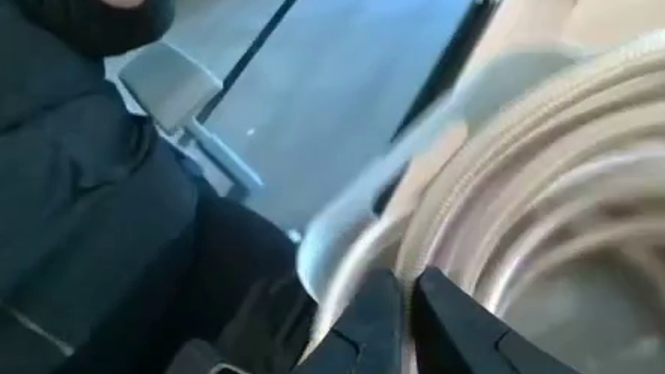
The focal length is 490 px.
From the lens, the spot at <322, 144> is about 149.6 centimetres away.
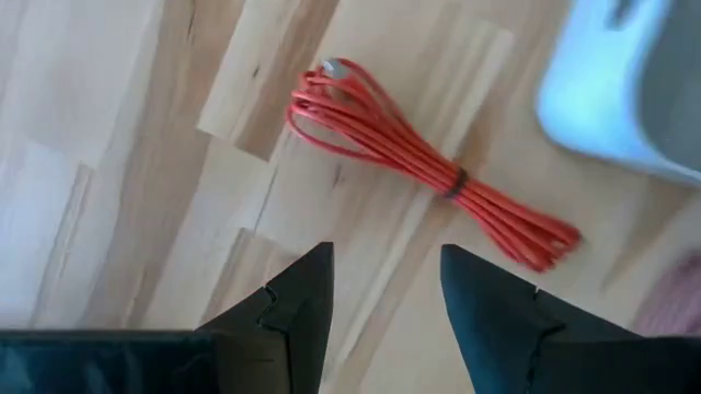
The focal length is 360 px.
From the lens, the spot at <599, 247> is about 19.8 centimetres away.
